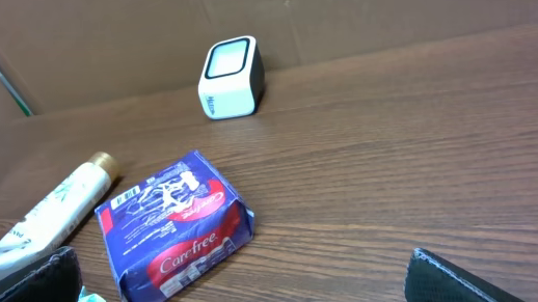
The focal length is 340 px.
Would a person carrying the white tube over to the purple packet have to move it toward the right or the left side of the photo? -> right
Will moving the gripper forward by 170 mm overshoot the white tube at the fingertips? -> no
